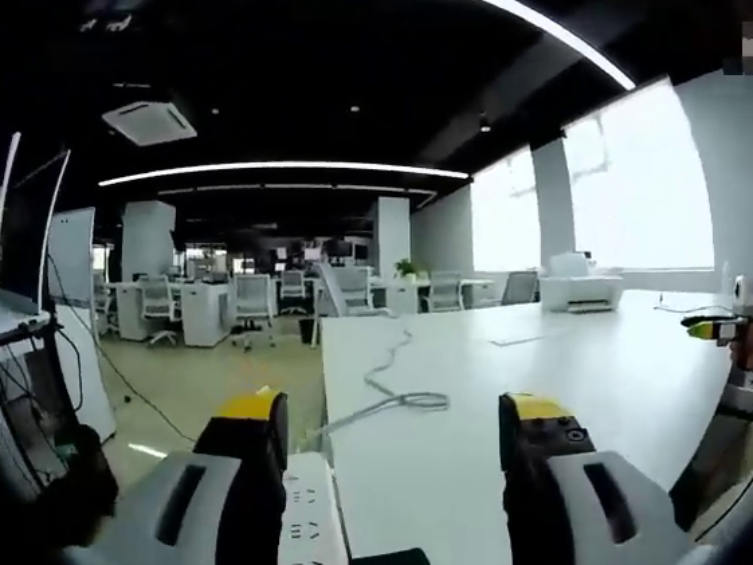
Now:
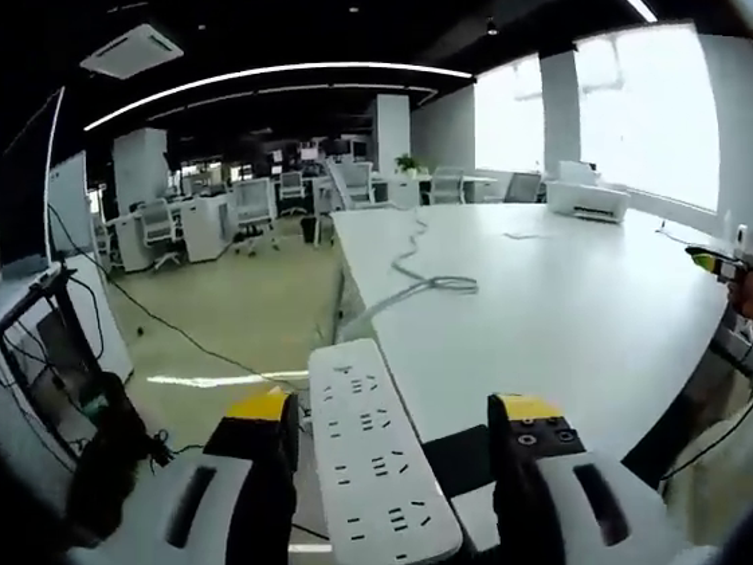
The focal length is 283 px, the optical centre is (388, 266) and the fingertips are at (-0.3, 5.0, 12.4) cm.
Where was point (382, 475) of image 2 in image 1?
out of view
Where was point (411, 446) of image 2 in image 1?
[333, 560]
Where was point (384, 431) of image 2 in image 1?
[310, 541]
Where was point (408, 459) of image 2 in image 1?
out of view
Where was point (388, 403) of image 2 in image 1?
[321, 518]
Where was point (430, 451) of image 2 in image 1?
out of view
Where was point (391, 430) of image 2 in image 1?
[316, 541]
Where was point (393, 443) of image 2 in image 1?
[316, 554]
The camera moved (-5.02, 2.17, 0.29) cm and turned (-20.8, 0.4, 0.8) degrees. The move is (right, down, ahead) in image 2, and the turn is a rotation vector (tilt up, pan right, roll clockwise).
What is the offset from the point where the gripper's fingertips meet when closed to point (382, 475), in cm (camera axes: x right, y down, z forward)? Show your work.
In image 1: out of view, so can't triangulate
Depth by eye: about 14.2 cm
Right of the camera: about -0.4 cm
Down from the camera: about 13.2 cm
From the fingertips = (right, down, depth) - fingertips = (-0.4, 13.2, 14.2) - (-0.3, 5.0, 12.4) = (-0.1, 8.2, 1.8) cm
Would the fingertips close on that exact spot? no
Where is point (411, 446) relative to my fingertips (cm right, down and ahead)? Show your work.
In image 1: (333, 560)
Lens distortion: too large to triangulate
Depth by eye: about 16.3 cm
Right of the camera: about 1.6 cm
Down from the camera: about 12.2 cm
From the fingertips = (right, down, depth) - fingertips = (1.6, 12.2, 16.3) - (-0.3, 5.0, 12.4) = (1.9, 7.2, 3.9) cm
Would the fingertips close on that exact spot? no
